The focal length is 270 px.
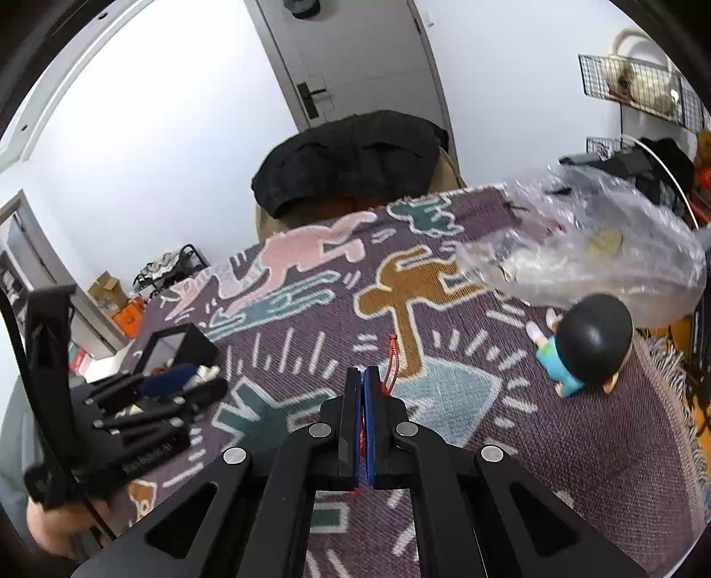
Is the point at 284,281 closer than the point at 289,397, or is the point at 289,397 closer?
the point at 289,397

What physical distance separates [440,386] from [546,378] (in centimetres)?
9.6

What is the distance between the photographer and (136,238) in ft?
5.124

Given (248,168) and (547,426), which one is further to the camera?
(248,168)

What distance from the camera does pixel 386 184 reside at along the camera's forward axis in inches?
22.10

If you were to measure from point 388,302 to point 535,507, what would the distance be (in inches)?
10.66

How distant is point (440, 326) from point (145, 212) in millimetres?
2133

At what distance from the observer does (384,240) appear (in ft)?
1.313

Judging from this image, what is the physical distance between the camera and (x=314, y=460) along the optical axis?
0.073 meters

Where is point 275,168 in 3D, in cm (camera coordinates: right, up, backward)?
(-20.9, 34.2, -59.7)

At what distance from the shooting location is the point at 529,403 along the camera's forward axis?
0.590 feet

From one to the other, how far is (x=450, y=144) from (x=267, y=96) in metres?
1.142

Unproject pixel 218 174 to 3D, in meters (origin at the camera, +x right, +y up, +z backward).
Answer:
(-0.887, 0.828, -1.417)

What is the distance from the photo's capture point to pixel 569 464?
13.1 cm

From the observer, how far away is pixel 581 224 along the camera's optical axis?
8.09 inches

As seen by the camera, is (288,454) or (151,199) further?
(151,199)

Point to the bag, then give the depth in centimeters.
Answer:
[591, 249], 17.9 centimeters

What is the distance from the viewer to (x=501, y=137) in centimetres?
91.0
